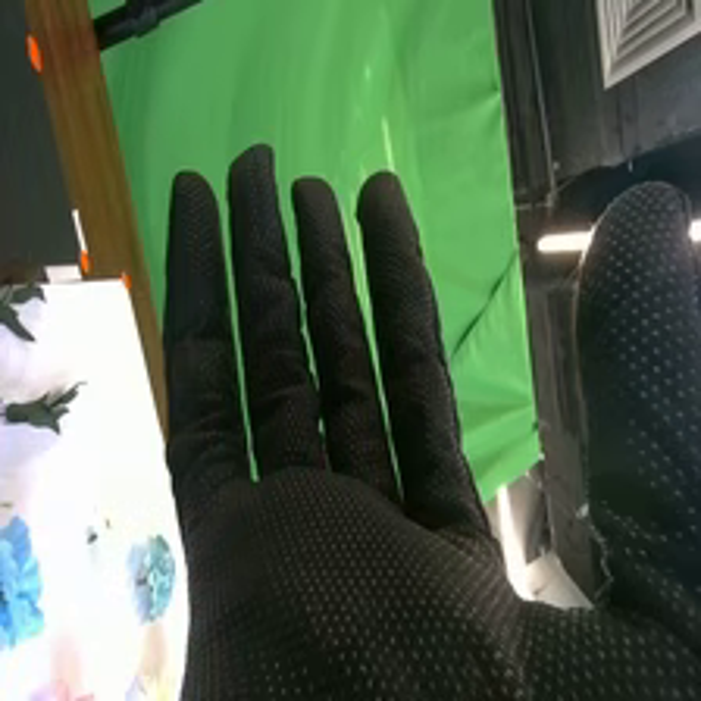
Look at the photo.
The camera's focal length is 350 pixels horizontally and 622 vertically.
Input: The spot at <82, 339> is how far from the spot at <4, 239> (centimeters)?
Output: 7.5 cm
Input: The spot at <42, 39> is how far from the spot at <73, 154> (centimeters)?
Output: 6.4 cm
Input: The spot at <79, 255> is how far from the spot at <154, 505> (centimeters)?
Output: 16.2 cm
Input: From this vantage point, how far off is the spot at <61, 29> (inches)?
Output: 15.0 in
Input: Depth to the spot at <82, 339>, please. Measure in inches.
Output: 12.8 in
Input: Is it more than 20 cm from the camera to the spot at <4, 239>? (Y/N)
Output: Y
